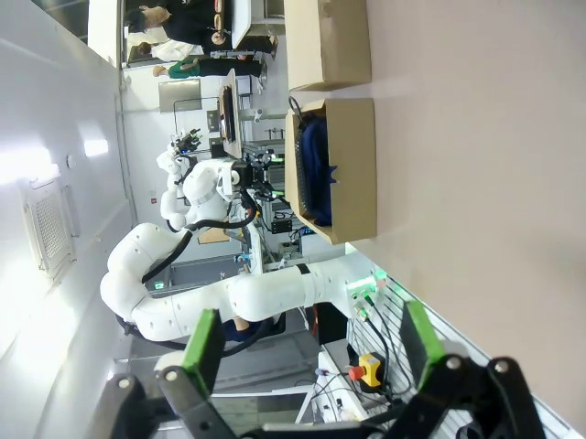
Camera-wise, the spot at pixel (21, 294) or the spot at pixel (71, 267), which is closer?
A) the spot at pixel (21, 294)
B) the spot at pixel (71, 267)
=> A)
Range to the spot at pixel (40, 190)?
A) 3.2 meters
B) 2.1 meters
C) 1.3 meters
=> B)
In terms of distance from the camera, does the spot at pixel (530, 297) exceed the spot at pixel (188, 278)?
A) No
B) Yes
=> A)
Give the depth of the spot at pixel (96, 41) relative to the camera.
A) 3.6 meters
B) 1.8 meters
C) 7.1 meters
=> A)
